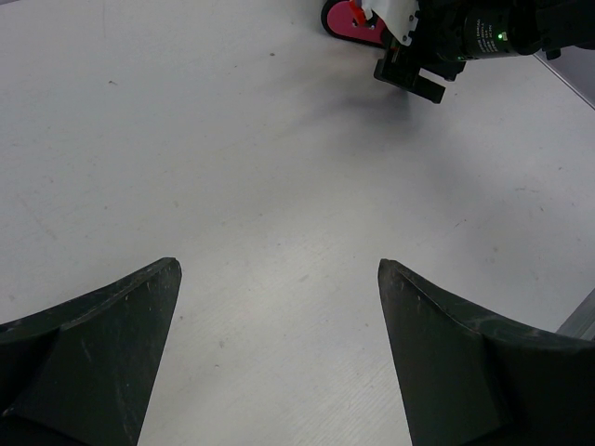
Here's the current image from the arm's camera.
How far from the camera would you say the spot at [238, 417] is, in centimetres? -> It's about 31.5 cm away.
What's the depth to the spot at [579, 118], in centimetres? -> Close to 54.3 cm.
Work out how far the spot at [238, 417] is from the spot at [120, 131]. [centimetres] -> Approximately 32.1 cm.
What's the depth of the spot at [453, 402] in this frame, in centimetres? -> Depth: 8.0 cm.
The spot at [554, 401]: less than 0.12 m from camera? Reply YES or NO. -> YES.
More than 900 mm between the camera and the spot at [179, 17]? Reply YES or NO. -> NO.
